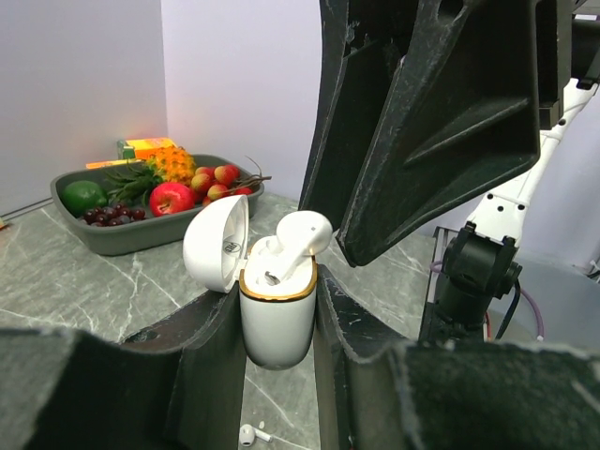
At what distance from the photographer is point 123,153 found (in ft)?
2.713

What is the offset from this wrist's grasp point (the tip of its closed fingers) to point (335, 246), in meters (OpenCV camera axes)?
(0.074, 0.017, 0.536)

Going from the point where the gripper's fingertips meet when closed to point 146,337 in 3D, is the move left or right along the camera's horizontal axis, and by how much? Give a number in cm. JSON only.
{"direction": "left", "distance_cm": 2.6}

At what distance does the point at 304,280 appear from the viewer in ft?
0.341

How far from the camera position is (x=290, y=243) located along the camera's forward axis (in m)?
0.115

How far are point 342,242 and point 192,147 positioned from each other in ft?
2.989

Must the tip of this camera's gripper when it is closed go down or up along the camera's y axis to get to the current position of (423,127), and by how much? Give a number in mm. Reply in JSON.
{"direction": "up", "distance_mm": 48}

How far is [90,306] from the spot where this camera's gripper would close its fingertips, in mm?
442

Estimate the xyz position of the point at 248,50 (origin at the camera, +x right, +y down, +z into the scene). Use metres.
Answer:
(-0.107, -0.382, 0.786)

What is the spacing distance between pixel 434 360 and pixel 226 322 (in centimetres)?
6.9

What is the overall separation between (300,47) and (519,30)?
0.707 metres

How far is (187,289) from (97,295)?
0.119 m

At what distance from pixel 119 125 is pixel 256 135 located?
0.314 metres

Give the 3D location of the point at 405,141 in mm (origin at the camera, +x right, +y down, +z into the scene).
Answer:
(32, -26, 109)

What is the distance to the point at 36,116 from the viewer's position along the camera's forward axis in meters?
0.677

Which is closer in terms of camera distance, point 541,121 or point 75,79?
point 541,121

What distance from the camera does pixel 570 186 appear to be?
0.665 m

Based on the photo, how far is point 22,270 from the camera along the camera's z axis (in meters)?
0.530

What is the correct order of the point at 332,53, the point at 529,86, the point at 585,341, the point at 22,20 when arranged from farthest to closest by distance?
the point at 22,20 > the point at 585,341 > the point at 332,53 > the point at 529,86

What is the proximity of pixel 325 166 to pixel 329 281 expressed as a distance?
0.045m

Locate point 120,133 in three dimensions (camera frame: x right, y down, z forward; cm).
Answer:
(-41.5, -21.8, 84.8)

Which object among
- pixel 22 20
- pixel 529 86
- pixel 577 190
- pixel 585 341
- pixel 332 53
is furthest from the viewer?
pixel 577 190

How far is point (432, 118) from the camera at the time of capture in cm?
11.2

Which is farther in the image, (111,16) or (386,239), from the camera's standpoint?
(111,16)

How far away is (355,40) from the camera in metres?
0.134

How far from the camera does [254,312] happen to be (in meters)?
0.100

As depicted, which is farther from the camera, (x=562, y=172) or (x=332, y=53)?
(x=562, y=172)
